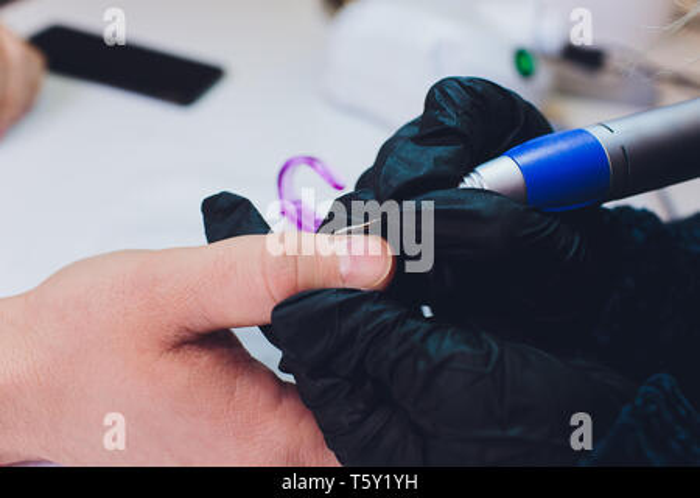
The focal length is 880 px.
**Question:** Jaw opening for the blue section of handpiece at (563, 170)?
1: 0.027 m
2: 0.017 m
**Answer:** 1: 0.027 m

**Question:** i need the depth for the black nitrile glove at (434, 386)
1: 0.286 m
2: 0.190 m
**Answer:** 1: 0.286 m

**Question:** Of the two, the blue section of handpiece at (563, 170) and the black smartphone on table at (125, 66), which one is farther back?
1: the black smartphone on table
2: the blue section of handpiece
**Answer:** 1: the black smartphone on table

